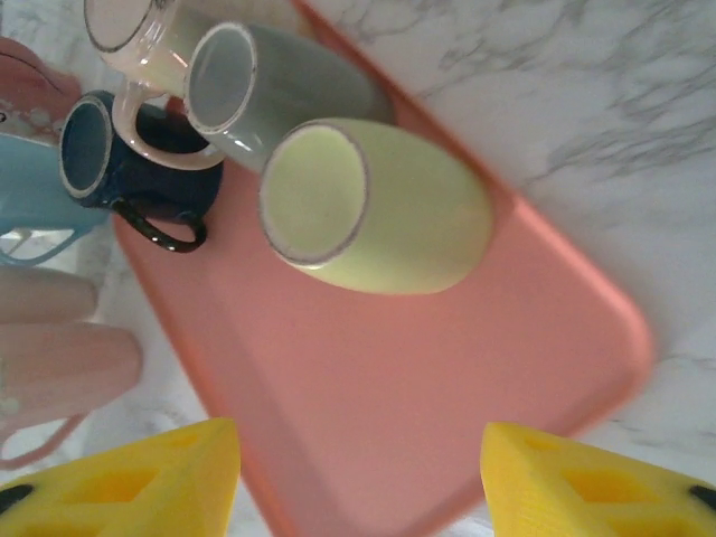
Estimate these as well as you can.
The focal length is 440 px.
Question: If this photo were printed on clear film and viewed from the front, would the light blue mug at (36,204) be on the right or left of the yellow-green mug at (369,207)? Format: JSON
Answer: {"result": "left"}

Question: To keep the yellow-green mug at (369,207) from colliding with the handle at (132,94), which sideways direction in the image should it not be moved, left or right? Format: JSON
Answer: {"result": "left"}

